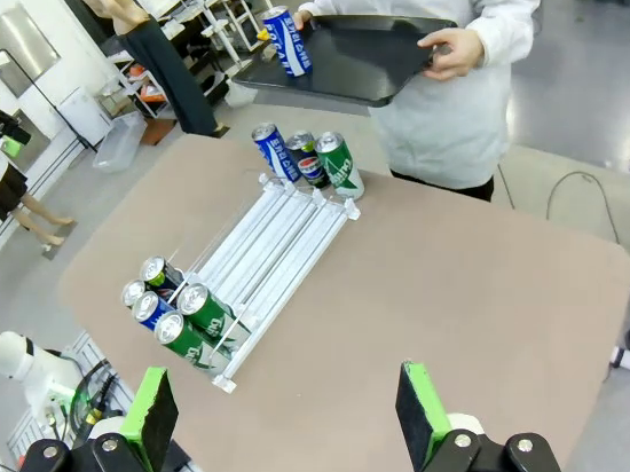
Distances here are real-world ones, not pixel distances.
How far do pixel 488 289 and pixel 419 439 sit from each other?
0.51 m

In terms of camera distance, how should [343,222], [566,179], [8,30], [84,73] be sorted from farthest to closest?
[84,73], [8,30], [566,179], [343,222]

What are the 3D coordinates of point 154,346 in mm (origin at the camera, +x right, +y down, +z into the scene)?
(-305, 210, 734)

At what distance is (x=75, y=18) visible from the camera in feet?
11.28

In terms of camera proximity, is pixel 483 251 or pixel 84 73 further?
pixel 84 73

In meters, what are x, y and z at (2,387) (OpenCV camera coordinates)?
(-2.235, 1.091, 2.255)

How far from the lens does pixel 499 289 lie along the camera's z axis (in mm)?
554

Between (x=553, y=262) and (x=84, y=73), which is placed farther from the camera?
(x=84, y=73)

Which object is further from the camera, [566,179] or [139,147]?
[139,147]

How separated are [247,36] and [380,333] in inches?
143.64

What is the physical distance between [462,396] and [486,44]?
0.51 m

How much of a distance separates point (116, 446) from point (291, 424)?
0.51 meters

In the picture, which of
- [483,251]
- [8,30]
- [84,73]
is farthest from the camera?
[84,73]

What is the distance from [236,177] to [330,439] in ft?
2.06

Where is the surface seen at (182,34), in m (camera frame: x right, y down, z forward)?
(-1.044, -1.621, 2.966)

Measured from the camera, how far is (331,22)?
2.477 feet

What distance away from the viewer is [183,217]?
93.9cm

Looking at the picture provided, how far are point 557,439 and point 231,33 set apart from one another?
3.77 m

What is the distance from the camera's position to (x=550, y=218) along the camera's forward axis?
1546 mm

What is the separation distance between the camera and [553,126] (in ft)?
5.97

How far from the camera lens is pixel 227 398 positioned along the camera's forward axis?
61.1cm

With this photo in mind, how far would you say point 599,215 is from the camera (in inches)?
57.25

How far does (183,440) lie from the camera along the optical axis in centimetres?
58.9
